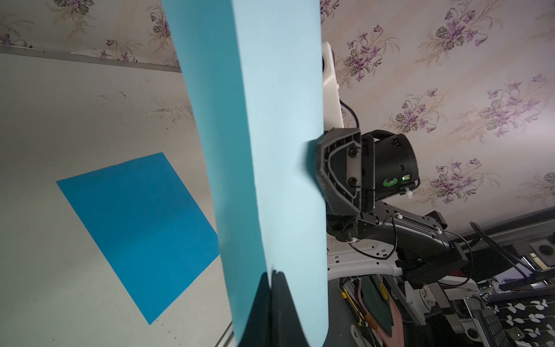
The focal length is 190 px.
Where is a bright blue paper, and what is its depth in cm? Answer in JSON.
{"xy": [131, 201], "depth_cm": 42.5}
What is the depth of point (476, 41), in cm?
49.2
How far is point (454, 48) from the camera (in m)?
0.512
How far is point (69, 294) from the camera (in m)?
0.305
